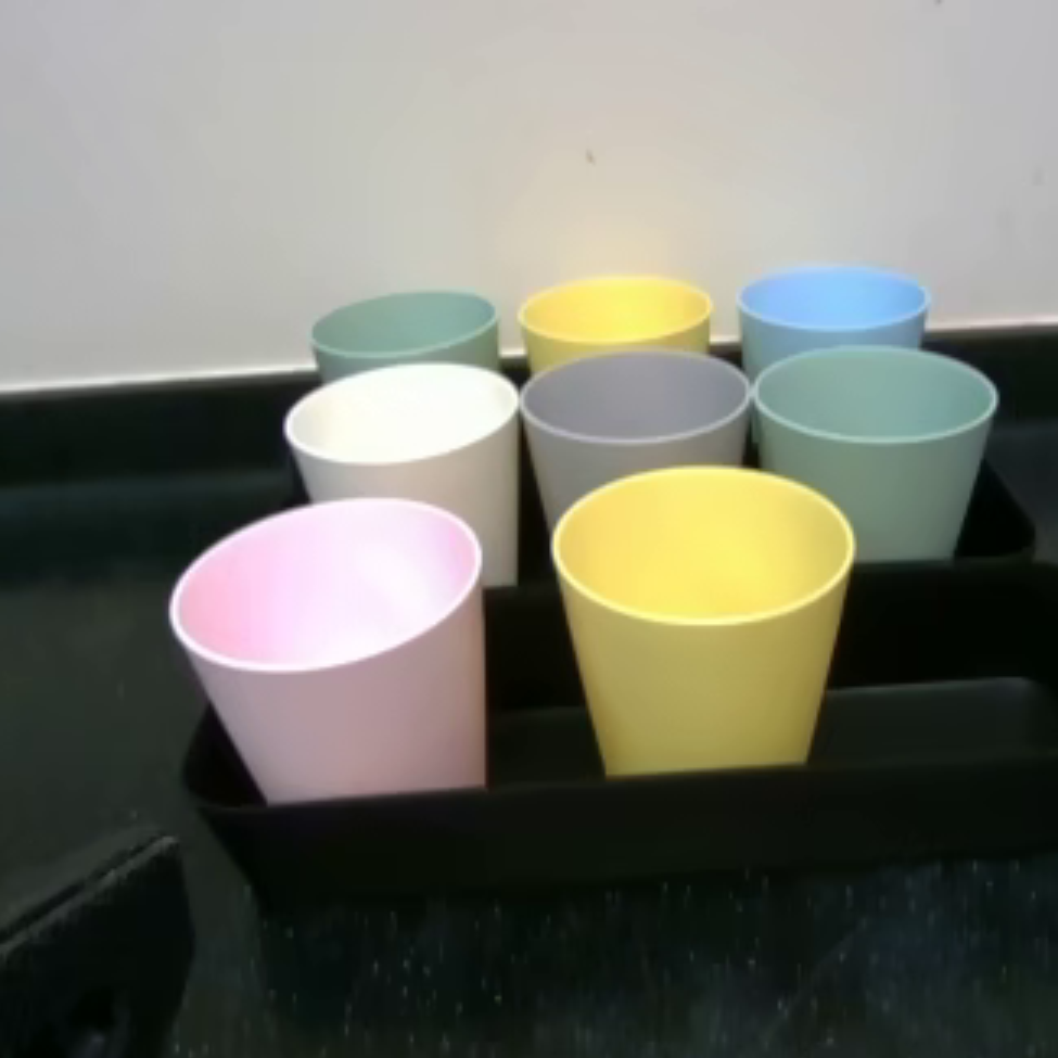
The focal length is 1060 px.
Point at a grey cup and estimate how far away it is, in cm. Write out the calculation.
Location: (633, 411)
Edges: (533, 453), (746, 382)
Size in pixels = √((746 - 533)² + (453 - 382)²) = 225 px
True size ≈ 7.6 cm
Depth = focal length × true size / size in pixels = 1060 × 7.6 / 225 = 35.8 cm
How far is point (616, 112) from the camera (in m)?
0.44
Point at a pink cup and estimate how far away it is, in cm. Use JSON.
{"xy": [327, 603], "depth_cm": 29.2}
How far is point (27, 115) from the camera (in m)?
0.44
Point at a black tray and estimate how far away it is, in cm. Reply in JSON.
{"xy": [1001, 721], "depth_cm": 33.3}
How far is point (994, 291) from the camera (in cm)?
48.4
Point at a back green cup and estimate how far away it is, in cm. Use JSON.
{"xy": [877, 411], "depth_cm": 36.9}
